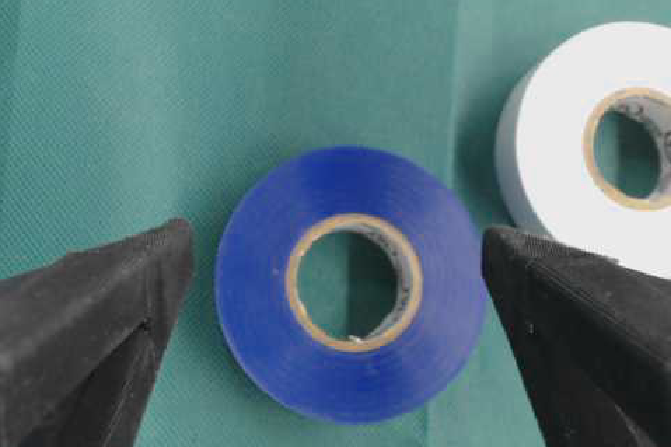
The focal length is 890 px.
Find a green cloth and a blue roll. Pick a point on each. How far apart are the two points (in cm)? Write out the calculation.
Green cloth: pixel (156, 37), depth ≈ 25.0 cm
Blue roll: pixel (355, 189), depth ≈ 23.3 cm
Gap in the image plane ≈ 7.0 cm
Depth gap = 25.0 − 23.3 = 1.7 cm
Distance = √(gap in the image plane² + depth gap²) = √(7.0² + 1.7²) = 7.2 cm
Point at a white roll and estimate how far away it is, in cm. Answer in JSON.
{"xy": [640, 70], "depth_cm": 25.3}
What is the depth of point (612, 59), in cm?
25.2
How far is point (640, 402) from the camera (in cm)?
10.2
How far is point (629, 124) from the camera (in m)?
0.272
